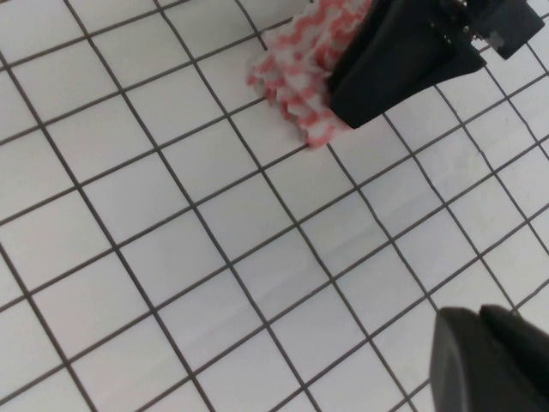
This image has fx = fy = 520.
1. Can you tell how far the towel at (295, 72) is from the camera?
33.3 cm
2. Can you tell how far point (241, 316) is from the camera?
29.1 cm
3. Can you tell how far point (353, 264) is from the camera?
31.5 cm
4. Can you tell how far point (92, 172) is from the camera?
29.5 cm
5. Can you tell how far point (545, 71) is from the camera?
39.5 cm
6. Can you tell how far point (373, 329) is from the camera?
30.7 cm
